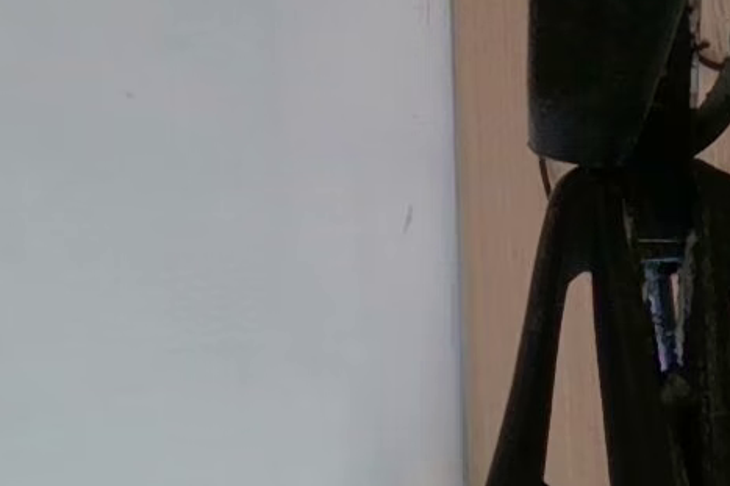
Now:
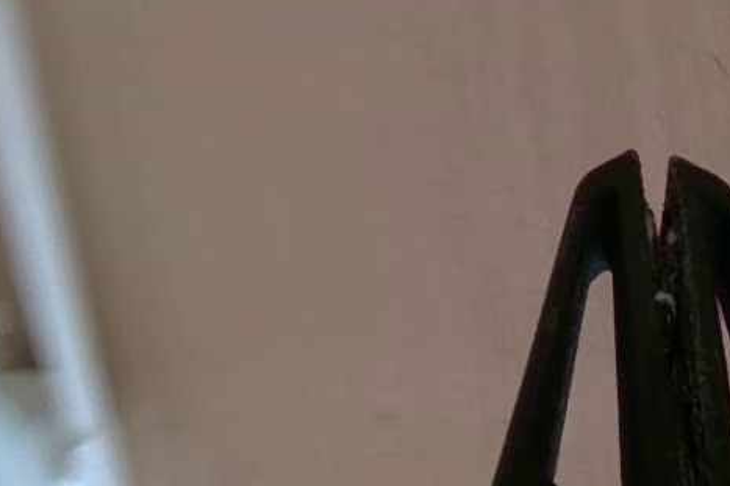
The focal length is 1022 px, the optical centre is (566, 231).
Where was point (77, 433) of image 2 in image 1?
out of view
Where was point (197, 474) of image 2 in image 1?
out of view
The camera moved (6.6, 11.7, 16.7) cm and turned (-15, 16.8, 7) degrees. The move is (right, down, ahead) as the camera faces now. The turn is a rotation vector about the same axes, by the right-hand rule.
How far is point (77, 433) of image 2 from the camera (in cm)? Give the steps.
In image 1: out of view, so can't triangulate
Estimated depth ≈ 35.0 cm
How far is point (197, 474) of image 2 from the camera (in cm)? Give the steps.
In image 1: out of view, so can't triangulate
Estimated depth ≈ 37.9 cm
